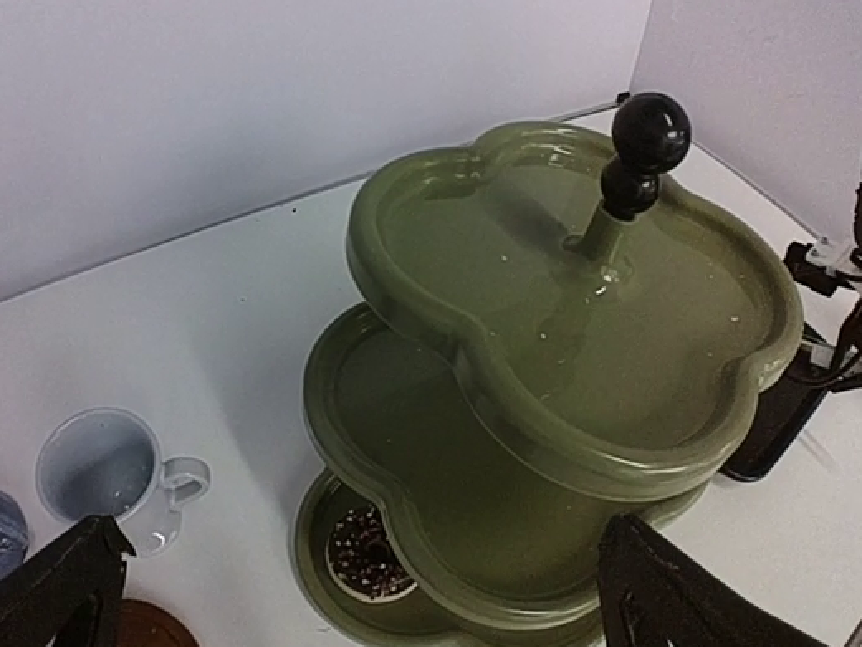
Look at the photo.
To touch the bluish cup at (101,475) and then the dark doughnut at (368,553), should the gripper travel to the left or right?
Answer: right
To stop the dark doughnut at (368,553) from being pushed sideways into the bluish cup at (101,475), which side of the dark doughnut at (368,553) should a stopper go on, left or right, as the camera sees it?
Answer: left
